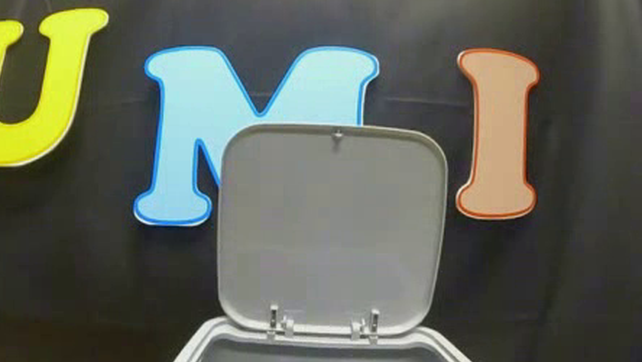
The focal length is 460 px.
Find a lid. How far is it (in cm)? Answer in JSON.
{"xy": [334, 191], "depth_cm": 37.2}
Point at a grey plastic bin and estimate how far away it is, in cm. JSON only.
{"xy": [321, 351], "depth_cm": 39.8}
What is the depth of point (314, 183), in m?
0.371
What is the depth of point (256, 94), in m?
0.619
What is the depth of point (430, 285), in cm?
38.7
